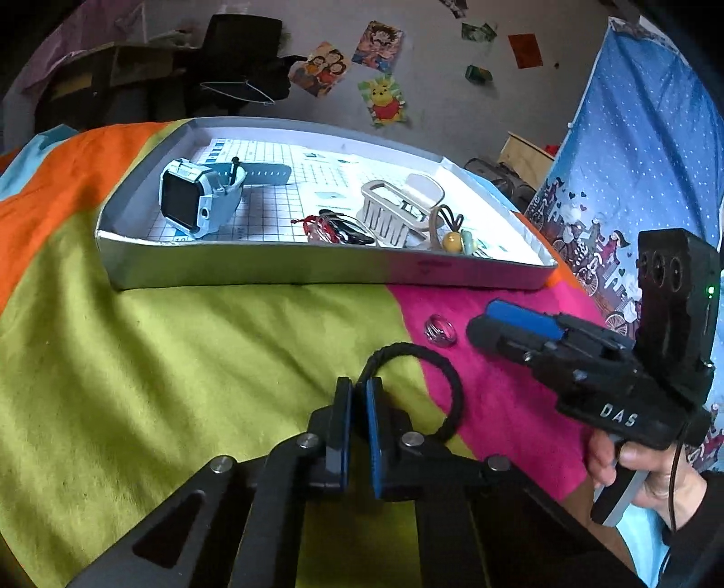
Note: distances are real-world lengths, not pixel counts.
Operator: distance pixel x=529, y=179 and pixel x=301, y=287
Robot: 145.5 cm
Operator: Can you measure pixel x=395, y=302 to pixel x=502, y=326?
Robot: 6.2 cm
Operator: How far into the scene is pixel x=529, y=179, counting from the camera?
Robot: 107.9 cm
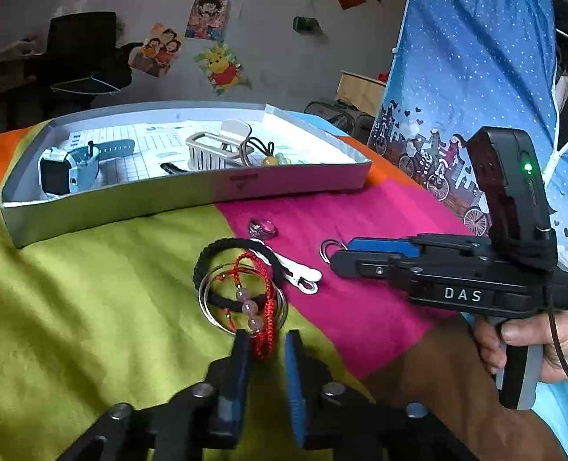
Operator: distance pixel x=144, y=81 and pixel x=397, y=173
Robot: 185.6 cm
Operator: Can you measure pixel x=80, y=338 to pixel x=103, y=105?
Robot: 202.3 cm
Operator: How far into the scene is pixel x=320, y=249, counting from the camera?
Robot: 20.4 cm
